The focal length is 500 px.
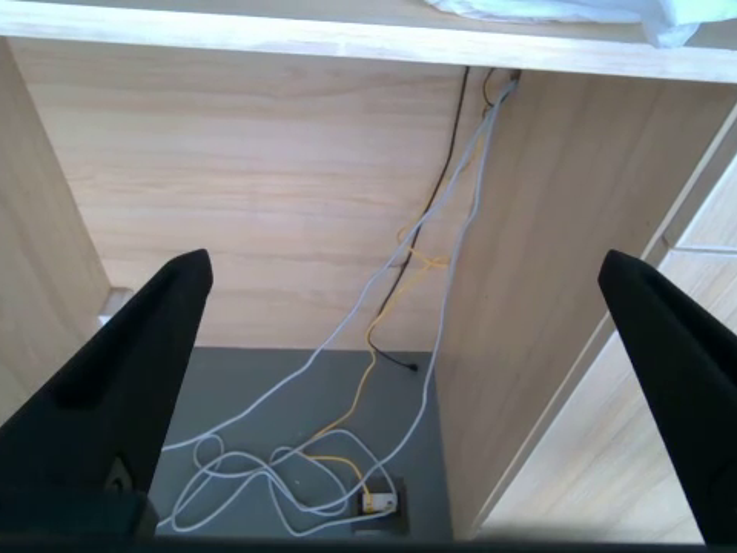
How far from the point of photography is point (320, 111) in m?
0.839

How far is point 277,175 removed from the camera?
3.027ft

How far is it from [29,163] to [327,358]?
715 mm

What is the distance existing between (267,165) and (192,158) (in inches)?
5.08

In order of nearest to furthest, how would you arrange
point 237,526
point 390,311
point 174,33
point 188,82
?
point 174,33, point 188,82, point 237,526, point 390,311

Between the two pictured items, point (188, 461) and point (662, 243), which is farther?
point (188, 461)

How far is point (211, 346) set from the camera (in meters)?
1.253

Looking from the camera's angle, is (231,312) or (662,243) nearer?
(662,243)

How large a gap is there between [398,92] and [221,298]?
0.601m

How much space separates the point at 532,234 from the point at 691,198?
29.3cm

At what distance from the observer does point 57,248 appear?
0.907m

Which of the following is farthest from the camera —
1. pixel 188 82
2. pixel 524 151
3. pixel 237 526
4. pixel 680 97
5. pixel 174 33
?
pixel 237 526

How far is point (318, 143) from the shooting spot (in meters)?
0.878

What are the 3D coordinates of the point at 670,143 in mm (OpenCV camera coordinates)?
(236, -103, 402)

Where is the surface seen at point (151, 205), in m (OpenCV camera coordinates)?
(-0.406, -0.132, 0.965)

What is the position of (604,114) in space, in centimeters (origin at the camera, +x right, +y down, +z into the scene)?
(23.2, -15.9, 50.7)

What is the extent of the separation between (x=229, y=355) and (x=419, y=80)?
2.547 ft

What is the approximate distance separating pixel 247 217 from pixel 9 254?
382mm

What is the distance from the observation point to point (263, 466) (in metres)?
1.071

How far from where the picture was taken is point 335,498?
1036mm

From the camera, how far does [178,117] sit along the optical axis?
0.845 m

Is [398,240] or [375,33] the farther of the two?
[398,240]

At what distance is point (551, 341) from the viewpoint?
1.949ft
